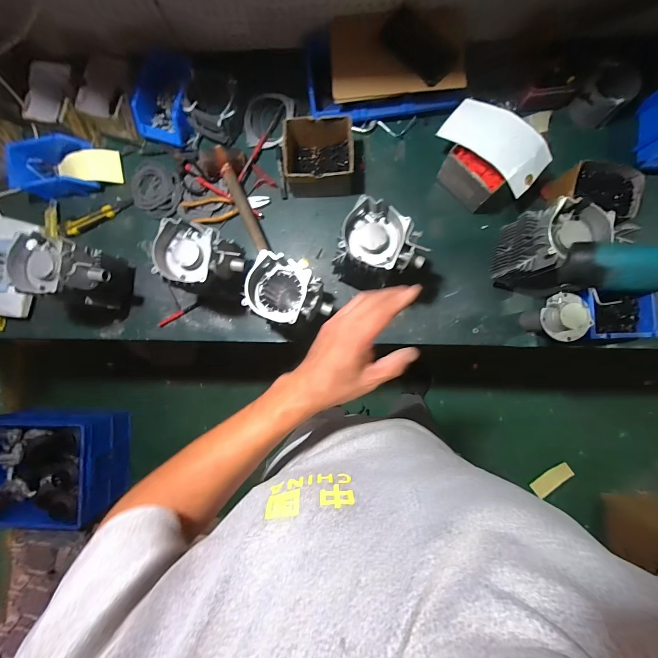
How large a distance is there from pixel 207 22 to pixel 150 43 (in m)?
0.143

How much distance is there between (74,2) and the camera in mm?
627

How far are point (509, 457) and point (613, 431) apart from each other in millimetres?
497

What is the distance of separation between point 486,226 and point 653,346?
1.663ft

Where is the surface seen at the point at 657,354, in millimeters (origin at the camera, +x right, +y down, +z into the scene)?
(1317, 104, 1203)

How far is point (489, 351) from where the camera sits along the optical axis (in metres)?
1.379

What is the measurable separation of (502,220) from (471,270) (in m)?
0.134

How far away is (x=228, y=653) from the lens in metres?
0.152

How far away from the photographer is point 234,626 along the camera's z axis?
0.163 metres

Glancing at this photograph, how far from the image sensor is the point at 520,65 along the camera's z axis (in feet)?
2.422

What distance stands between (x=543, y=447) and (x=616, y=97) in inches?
49.47

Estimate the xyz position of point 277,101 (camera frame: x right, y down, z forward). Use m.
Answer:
(-0.131, -0.578, 0.763)

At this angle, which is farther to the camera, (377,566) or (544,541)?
(544,541)

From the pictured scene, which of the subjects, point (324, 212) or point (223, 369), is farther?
point (223, 369)

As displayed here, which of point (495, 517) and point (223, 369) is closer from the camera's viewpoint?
point (495, 517)

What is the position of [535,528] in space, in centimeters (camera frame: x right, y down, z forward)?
(15.0, 14.4, 21.7)

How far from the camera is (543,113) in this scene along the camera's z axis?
2.342 ft

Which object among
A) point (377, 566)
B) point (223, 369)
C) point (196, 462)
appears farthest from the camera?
point (223, 369)

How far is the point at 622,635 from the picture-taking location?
156mm

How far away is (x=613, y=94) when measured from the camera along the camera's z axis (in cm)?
67.1

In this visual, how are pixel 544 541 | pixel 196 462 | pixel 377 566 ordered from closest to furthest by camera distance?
pixel 377 566
pixel 544 541
pixel 196 462

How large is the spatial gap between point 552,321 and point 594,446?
4.147 ft

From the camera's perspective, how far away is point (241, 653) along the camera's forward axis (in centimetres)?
15.1
